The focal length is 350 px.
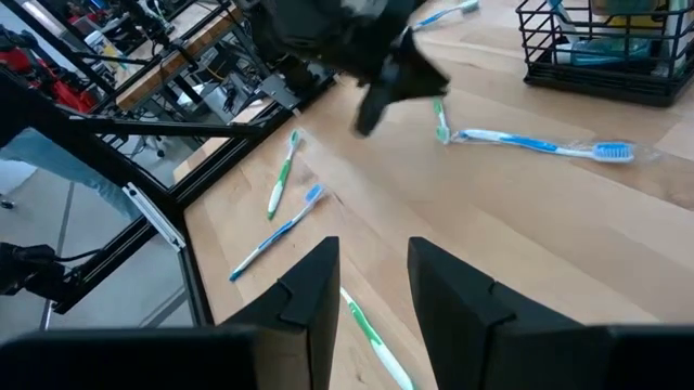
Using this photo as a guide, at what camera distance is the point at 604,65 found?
383 mm

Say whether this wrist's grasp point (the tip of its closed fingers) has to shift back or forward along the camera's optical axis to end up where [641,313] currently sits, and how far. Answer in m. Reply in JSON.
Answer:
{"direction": "forward", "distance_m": 0.148}

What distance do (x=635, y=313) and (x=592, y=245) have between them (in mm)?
61

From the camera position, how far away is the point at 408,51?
0.398 metres

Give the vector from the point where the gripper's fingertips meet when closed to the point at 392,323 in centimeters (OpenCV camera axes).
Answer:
(3.5, 11.1, 23.5)

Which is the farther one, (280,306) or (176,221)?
(176,221)

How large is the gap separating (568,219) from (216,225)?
510 mm

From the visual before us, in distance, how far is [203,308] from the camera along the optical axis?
488 millimetres

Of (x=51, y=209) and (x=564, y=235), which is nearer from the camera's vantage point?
(x=564, y=235)

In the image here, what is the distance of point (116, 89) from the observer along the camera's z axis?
1.763m

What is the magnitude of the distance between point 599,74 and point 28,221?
5110mm

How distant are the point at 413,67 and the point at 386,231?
192 millimetres

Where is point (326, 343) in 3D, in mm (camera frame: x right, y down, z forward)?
(-4, 33, 76)

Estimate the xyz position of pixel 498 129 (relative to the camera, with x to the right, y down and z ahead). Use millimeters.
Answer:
(188, -77, 430)

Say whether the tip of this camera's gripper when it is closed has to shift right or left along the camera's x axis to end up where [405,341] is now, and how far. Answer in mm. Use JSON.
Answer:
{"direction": "right", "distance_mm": 45}

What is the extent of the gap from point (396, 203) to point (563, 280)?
19.6 centimetres

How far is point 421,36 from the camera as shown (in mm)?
660

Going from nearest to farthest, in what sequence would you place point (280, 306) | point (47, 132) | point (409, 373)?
1. point (280, 306)
2. point (409, 373)
3. point (47, 132)

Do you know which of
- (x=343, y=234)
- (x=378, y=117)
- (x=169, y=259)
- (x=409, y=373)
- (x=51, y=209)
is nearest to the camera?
(x=409, y=373)

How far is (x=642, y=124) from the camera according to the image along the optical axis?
0.345 m

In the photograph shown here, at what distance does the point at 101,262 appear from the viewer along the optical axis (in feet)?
2.230

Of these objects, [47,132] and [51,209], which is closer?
[47,132]

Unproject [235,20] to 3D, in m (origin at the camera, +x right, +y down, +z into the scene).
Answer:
(-0.535, -0.840, 1.710)

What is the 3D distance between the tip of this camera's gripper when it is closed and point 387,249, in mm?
298

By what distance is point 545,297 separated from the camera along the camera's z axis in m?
0.293

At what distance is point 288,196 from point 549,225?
0.359 metres

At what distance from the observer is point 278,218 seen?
20.91 inches
